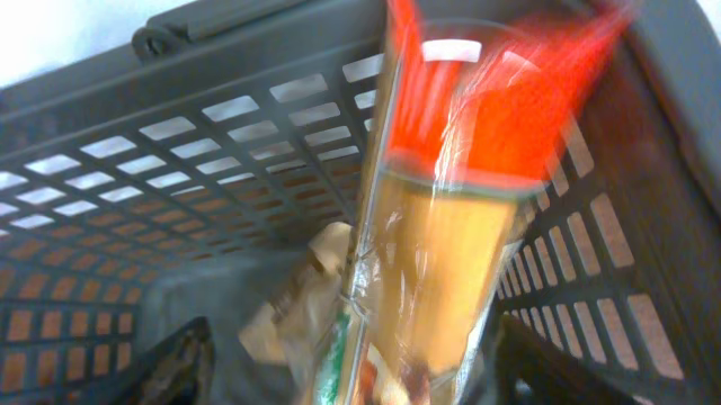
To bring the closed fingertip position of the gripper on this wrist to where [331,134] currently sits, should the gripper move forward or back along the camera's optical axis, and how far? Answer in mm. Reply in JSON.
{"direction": "forward", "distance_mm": 110}

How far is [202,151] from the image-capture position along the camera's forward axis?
20.2 cm

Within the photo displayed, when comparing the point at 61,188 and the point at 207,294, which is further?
the point at 207,294

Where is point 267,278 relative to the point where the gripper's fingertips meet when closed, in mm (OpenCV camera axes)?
(-90, 42, 271)

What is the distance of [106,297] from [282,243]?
0.17m

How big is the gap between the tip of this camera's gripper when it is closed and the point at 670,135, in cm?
10.1

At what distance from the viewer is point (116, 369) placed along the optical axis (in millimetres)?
346

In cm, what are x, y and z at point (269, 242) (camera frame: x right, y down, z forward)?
(-8.3, 3.9, 34.6)

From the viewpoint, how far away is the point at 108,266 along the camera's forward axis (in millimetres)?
336

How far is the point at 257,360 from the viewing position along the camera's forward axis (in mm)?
347

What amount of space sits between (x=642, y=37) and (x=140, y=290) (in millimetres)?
431

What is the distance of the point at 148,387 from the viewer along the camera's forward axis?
66 mm

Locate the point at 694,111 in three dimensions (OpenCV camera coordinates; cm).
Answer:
(8.7, -2.3, 9.3)

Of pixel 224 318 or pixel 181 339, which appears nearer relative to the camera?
pixel 181 339

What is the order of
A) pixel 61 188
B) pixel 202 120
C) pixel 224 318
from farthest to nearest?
pixel 224 318 → pixel 61 188 → pixel 202 120

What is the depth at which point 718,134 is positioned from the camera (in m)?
0.09

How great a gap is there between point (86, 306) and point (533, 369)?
15.02 inches

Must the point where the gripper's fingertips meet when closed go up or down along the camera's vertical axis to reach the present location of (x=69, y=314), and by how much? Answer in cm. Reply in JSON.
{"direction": "down", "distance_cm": 6.3}

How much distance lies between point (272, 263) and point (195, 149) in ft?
0.62

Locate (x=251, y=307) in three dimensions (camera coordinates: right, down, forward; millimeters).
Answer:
(-105, 106, 363)

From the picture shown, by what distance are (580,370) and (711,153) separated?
6.8 cm

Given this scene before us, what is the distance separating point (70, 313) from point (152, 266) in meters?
0.07

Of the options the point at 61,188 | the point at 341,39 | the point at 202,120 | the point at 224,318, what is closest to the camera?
the point at 341,39

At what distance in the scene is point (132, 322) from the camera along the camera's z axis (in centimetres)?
36.5

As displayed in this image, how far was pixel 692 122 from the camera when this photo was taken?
93 mm

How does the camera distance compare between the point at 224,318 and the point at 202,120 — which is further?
the point at 224,318

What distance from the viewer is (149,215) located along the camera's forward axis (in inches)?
10.23
